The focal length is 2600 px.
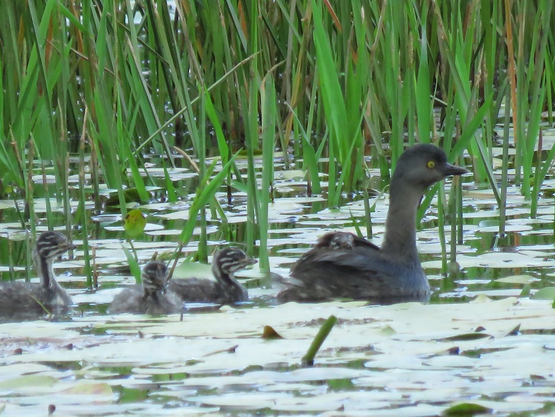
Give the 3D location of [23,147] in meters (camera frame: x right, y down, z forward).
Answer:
(-1.19, -0.29, 12.17)

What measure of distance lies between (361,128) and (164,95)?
8.36 feet

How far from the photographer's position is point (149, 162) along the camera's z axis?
18572 millimetres

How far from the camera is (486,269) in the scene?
11139 mm

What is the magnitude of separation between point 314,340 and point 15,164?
6299 millimetres

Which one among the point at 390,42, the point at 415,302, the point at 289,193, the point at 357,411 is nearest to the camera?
the point at 357,411

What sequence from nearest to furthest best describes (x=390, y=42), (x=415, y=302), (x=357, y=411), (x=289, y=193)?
(x=357, y=411) < (x=415, y=302) < (x=390, y=42) < (x=289, y=193)

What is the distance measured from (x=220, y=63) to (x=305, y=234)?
4.50 metres

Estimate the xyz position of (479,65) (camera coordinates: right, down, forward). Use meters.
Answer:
(0.94, -0.66, 12.09)

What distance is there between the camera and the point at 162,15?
51.7 ft

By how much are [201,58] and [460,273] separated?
7365mm

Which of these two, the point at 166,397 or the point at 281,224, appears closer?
the point at 166,397

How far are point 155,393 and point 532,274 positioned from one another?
4.18 m

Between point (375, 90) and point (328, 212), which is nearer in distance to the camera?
point (328, 212)

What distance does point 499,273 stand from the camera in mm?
10881

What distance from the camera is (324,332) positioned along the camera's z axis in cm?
714

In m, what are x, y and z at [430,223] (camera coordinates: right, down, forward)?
(0.81, 0.08, 13.82)

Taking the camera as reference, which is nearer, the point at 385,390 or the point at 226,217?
the point at 385,390

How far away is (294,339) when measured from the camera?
26.9ft

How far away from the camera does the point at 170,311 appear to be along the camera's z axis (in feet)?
32.9

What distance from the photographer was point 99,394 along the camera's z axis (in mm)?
6735

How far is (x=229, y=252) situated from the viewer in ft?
36.1

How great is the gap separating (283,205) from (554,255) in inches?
136
